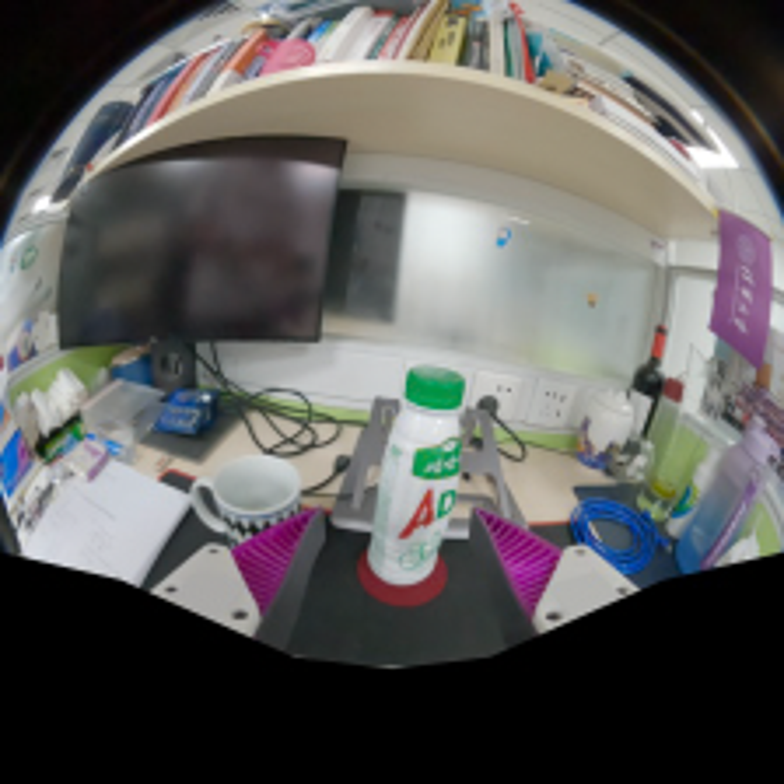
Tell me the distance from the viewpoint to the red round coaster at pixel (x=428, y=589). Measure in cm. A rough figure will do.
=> 24
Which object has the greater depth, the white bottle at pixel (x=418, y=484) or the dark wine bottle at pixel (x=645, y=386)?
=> dark wine bottle
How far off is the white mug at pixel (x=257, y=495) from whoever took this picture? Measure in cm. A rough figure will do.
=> 26
